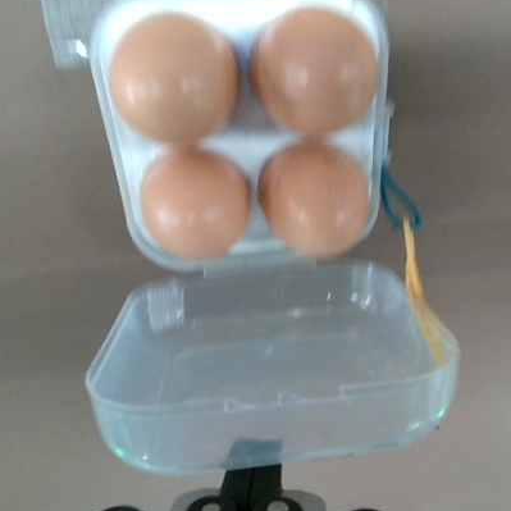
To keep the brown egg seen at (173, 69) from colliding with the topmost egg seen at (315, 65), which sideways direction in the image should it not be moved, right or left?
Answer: Right
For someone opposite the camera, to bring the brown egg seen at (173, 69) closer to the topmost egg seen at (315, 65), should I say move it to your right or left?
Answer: Left
